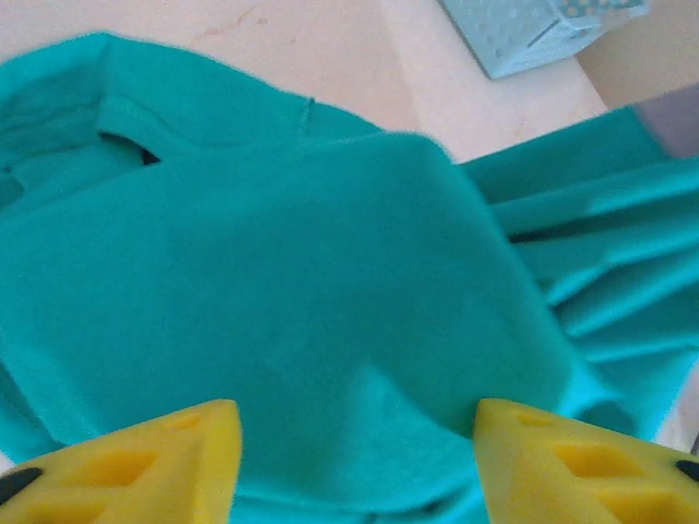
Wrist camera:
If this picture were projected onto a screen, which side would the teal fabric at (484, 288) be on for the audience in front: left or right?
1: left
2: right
2: right
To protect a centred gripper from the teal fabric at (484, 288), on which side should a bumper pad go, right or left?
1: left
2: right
2: right
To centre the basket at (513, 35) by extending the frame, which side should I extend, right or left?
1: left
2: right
2: right
